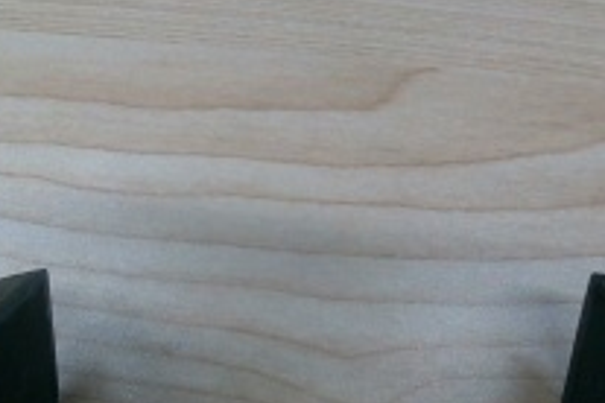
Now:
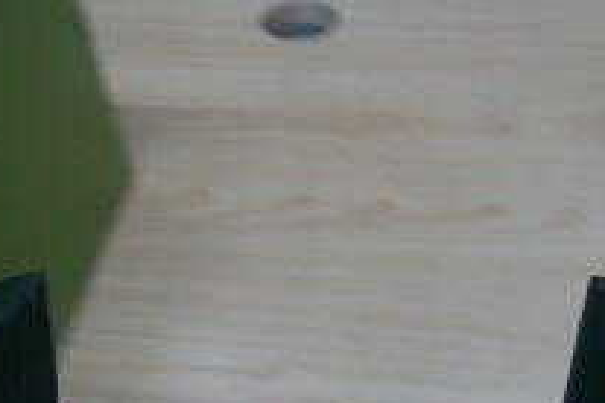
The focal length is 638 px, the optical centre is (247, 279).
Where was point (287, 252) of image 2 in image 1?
out of view
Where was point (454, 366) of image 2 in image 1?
[105, 7]
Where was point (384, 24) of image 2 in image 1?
out of view
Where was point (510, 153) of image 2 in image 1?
out of view
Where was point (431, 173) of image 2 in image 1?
out of view
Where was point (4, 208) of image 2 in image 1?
out of view
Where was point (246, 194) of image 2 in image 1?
out of view
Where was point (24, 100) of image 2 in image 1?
out of view
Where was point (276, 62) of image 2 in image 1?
out of view
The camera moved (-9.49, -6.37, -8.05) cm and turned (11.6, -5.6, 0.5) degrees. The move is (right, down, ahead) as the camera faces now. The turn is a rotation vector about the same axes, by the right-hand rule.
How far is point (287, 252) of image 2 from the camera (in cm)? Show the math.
In image 1: out of view, so can't triangulate
Estimated depth ~ 28.0 cm
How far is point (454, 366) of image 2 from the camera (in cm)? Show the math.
In image 1: (105, 7)
Lens distortion: small
Corrected for the turn = (105, 7) rotated by (-11.6, 5.6, -0.5) degrees = (174, 153)
Disparity in x = 174 - 454 = -280 px
Pixels from centre = 174 - 247 = -73 px
Depth = (focal length * move right - pixels from centre * move ahead) / disparity = (638 * (-9.49) - (-73) * (-8.05)) / (-280) = (-6054.62 - 587.65) / (-280) = -6642.27 / (-280) = 23.7 cm
